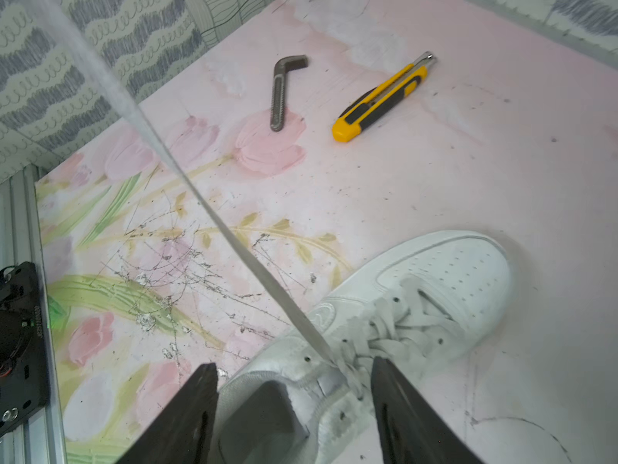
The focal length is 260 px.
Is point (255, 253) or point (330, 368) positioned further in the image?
point (255, 253)

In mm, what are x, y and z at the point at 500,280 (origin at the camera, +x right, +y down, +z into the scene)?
(139, 33, 201)

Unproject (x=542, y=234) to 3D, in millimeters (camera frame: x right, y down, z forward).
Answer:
(214, 2, 254)

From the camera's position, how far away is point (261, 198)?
32.6cm

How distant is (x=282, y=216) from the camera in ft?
1.023

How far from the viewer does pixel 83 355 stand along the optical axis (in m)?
0.299

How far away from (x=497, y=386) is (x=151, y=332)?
34.3cm

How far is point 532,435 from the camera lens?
0.209 m

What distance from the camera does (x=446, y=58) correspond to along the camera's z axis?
0.344 metres

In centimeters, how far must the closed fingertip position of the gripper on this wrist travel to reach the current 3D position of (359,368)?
7.4

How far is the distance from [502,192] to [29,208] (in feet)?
2.238

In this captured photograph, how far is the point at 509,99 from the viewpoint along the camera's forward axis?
1.009 ft

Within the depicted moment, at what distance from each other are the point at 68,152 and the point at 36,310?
30.5 centimetres

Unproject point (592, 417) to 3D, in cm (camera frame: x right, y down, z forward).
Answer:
(20.7, 12.6, 20.7)

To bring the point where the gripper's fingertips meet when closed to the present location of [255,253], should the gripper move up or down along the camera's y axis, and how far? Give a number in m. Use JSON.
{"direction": "up", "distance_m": 0.026}

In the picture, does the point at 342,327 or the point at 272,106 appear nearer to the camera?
the point at 342,327

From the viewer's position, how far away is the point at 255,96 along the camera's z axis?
391 millimetres

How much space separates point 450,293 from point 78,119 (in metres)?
0.632

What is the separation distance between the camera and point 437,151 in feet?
0.992

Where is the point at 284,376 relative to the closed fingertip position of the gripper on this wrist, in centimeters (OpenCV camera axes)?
(-1.0, 3.3, 6.3)

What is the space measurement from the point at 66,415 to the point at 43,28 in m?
0.487

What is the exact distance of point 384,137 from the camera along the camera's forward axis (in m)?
0.322

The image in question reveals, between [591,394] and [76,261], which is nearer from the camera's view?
[591,394]

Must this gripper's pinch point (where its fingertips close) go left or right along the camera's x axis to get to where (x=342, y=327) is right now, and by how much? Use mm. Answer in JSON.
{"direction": "right", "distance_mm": 28}

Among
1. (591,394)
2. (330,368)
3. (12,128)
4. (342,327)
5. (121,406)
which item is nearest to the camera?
(330,368)

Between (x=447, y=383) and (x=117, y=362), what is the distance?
344 millimetres

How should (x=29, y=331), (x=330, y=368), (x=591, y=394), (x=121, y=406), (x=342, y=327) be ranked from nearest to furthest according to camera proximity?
(x=330, y=368), (x=342, y=327), (x=591, y=394), (x=121, y=406), (x=29, y=331)
